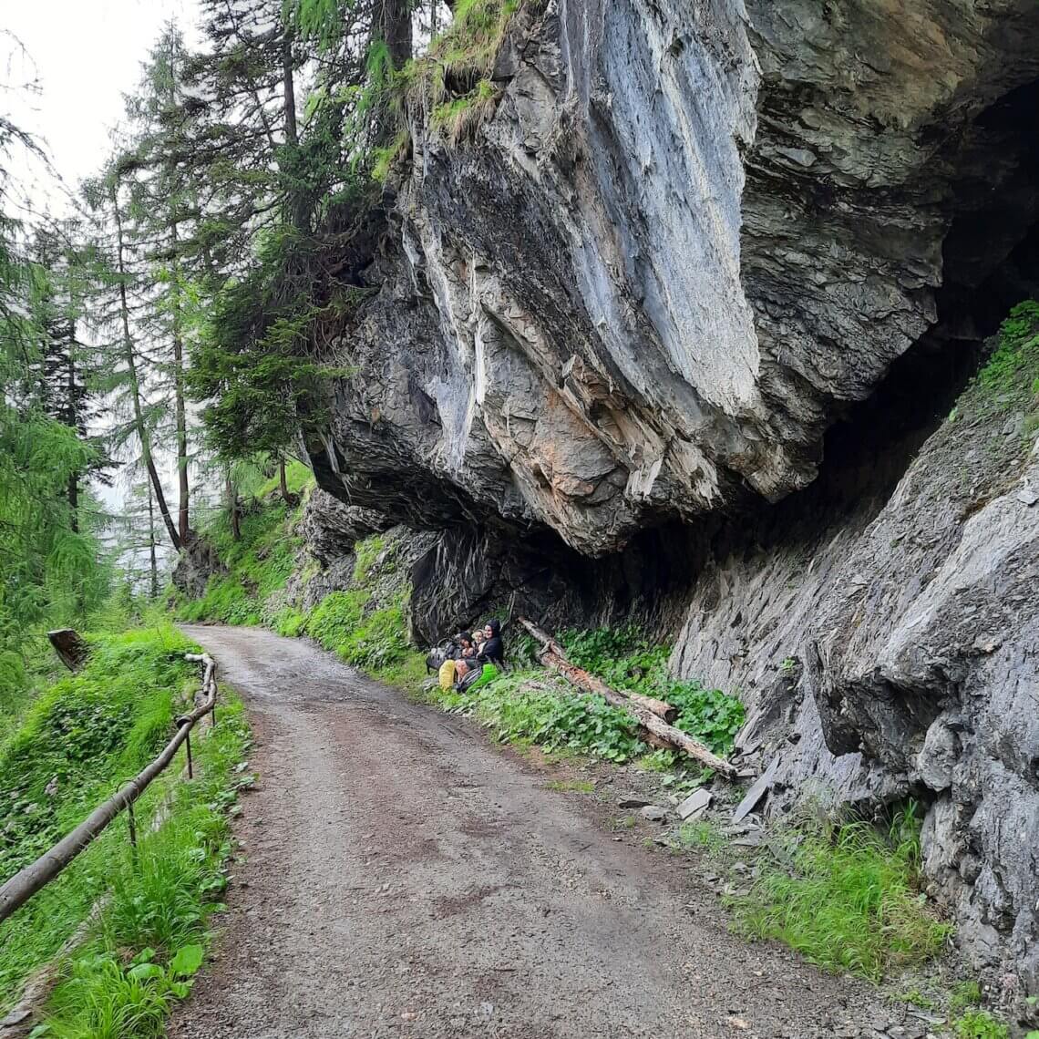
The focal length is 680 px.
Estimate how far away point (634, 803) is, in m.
7.207
